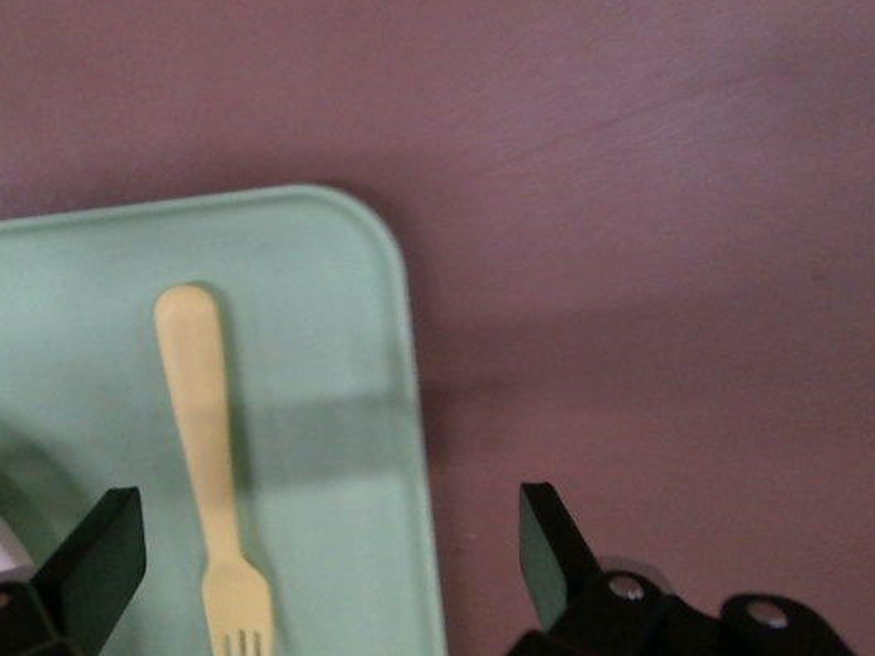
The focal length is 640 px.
<question>What depth would a depth sensor at the camera report for the tray seen at column 0, row 349? No need to be exact.</question>
<answer>24 cm, roughly.</answer>
<question>By how much should the gripper move forward to bring its tips level with the fork seen at column 235, row 594? No need to be exact.</question>
<answer>About 7 cm, forward only.</answer>
<question>In the wrist camera image, what side-to-side and up-down translation aligns the tool tip with the tray seen at column 0, row 349? No need to be exact.</question>
<answer>13 cm left and 2 cm up, roughly.</answer>
<question>wrist camera vertical offset from the tool axis to the fork seen at column 235, row 594
No need to be exact.</question>
<answer>You need 8 cm down.</answer>
<question>Does reaching the fork seen at column 235, row 594 mean moving the hand left or right?</question>
<answer>Easy: left.</answer>
